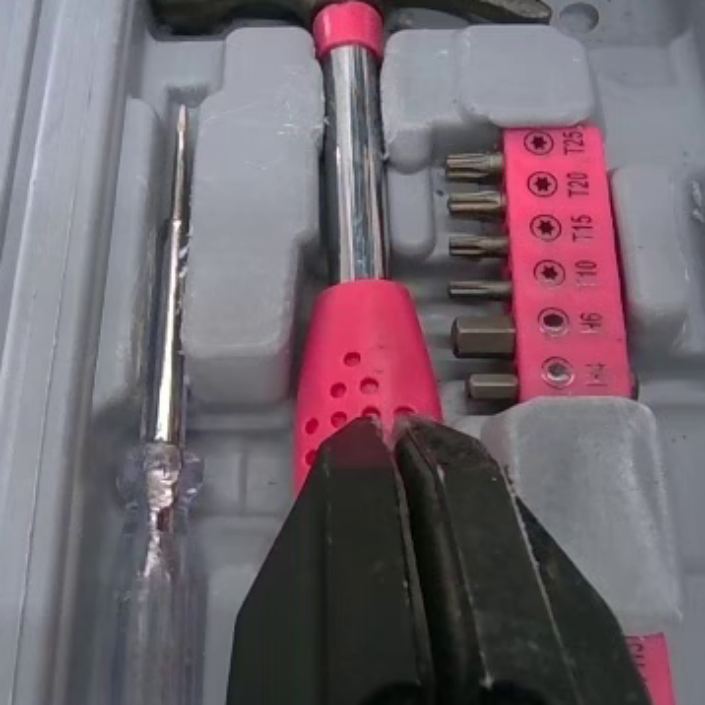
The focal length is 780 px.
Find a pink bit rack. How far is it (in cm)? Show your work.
Location: (528, 268)
Opposite edges: (508, 266), (616, 259)
Span in the image = sqrt((616 - 508)**2 + (266 - 259)**2) = 108 px
Actual span ~ 1.6 cm
Depth = focal length * actual span / span in the image = 780 * 1.6 / 108 = 11.6 cm
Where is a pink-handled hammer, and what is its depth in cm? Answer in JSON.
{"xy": [351, 188], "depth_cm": 12.4}
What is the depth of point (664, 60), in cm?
13.8
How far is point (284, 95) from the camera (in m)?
0.127
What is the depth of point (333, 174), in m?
0.125
